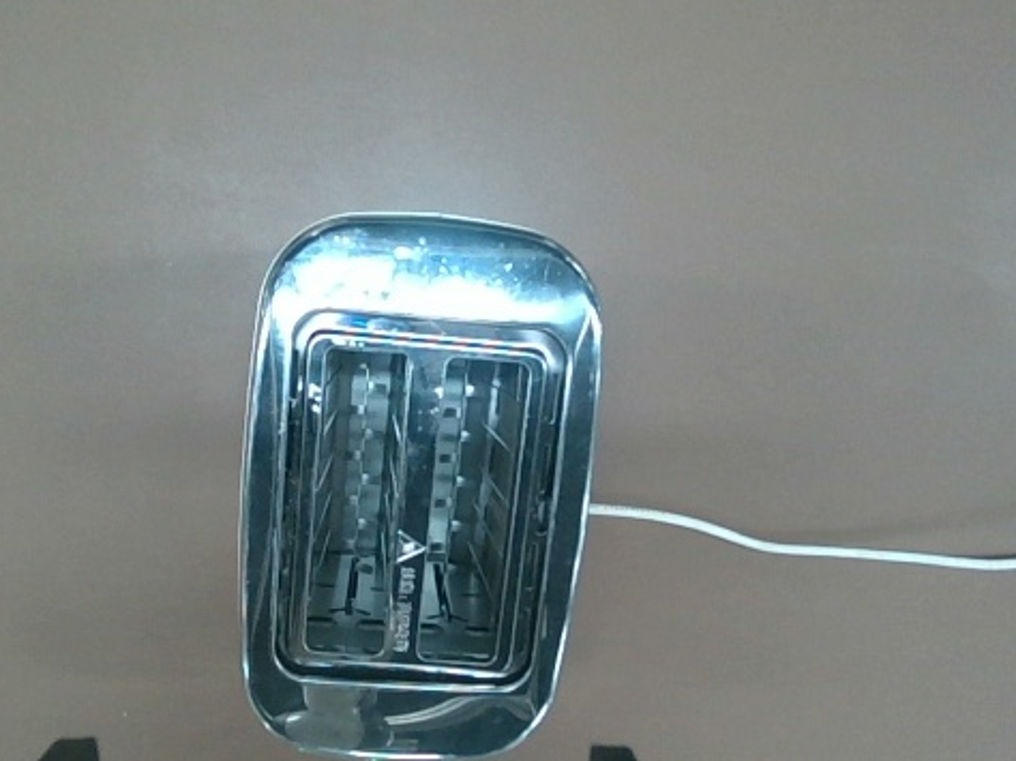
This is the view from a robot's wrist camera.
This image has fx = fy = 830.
Input: From this photo, how wide is the toaster? Reply in plain English.
Output: My estimate is 6 in.
Input: wondering how long the toaster is
Reply in plain English.
Output: Probably 10 in.
